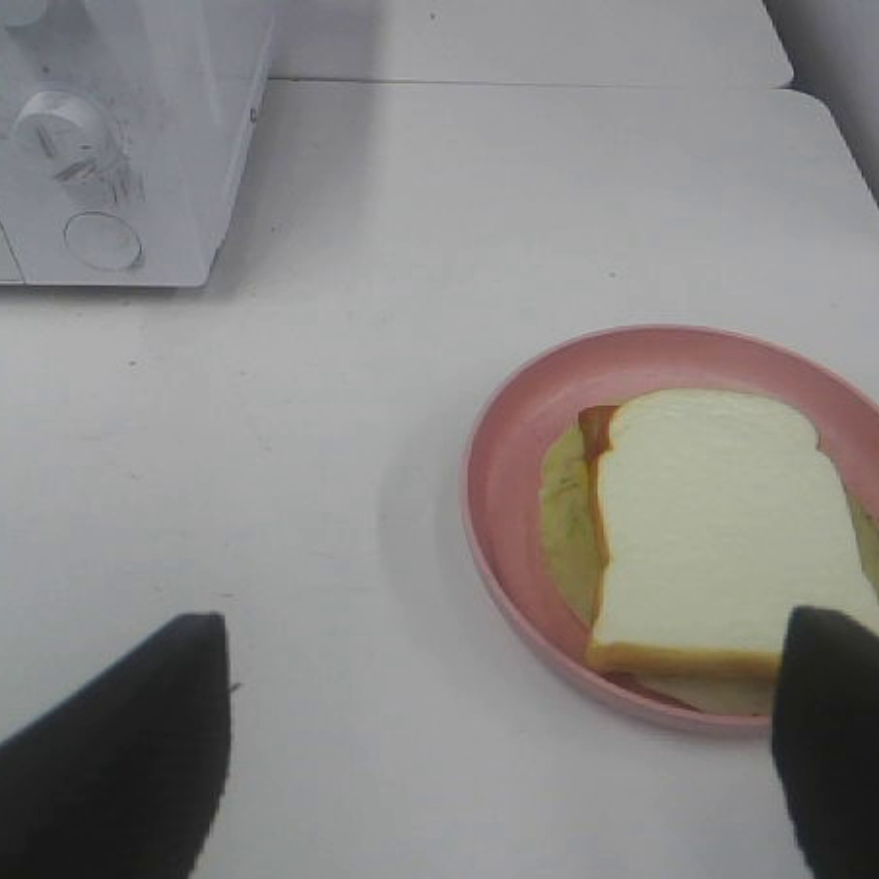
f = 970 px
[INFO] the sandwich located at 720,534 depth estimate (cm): 38
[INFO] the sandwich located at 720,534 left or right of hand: right
